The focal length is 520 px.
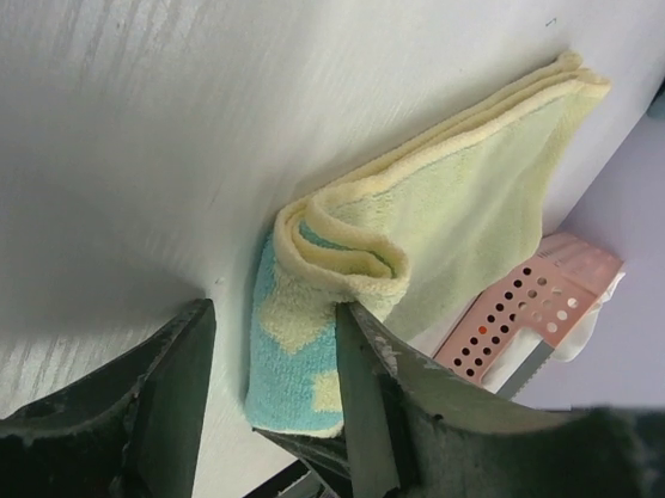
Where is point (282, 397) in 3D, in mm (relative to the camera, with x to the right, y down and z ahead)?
(-17, 50, 174)

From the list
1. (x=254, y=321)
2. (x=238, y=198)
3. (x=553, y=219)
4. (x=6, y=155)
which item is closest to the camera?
(x=6, y=155)

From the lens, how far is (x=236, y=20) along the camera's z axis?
9.6cm

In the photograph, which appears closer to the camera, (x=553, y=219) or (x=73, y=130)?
(x=73, y=130)

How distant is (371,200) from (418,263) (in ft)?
0.241

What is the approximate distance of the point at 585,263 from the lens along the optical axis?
1.877 ft

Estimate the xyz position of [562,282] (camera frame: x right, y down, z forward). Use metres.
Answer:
(0.207, 0.030, 0.493)

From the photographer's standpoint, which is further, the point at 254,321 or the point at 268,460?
the point at 268,460

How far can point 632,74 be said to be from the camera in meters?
0.429

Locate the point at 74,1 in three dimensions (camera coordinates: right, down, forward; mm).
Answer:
(-38, -36, 71)

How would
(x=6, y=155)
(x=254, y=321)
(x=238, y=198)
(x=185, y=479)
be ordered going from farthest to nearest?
1. (x=254, y=321)
2. (x=238, y=198)
3. (x=185, y=479)
4. (x=6, y=155)

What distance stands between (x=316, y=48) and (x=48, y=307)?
82 millimetres

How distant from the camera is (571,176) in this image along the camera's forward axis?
0.512 meters

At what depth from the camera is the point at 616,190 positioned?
0.719 metres

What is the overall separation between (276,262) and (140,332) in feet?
0.136

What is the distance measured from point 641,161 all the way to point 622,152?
0.025m

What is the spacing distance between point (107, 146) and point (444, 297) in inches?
8.93

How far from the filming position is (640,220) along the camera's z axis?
710mm

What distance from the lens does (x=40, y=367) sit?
11.0cm

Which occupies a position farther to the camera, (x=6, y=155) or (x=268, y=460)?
(x=268, y=460)

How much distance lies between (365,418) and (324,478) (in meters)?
0.168

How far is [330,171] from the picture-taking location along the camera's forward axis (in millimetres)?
155

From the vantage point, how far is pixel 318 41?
0.118 meters
